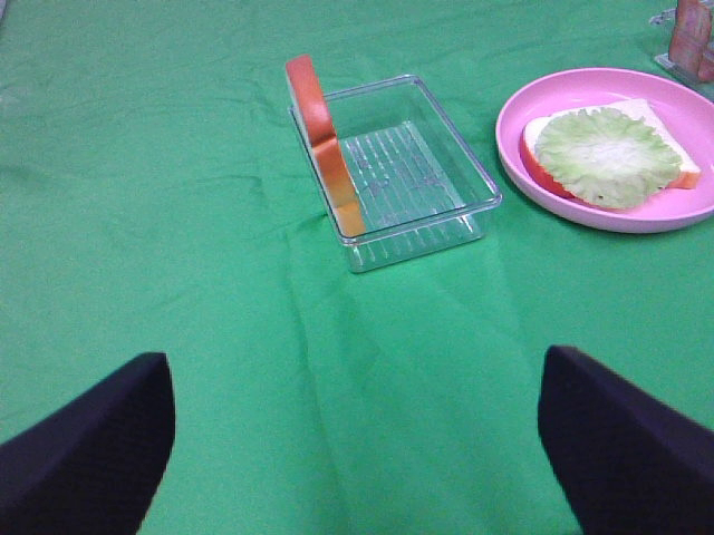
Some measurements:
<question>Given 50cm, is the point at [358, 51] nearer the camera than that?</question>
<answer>no</answer>
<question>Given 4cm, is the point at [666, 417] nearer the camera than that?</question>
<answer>no</answer>
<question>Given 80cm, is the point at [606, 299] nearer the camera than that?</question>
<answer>yes</answer>
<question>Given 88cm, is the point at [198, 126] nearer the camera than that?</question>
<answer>yes</answer>
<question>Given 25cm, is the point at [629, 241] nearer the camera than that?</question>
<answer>no</answer>
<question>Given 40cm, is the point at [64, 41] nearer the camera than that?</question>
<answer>no</answer>
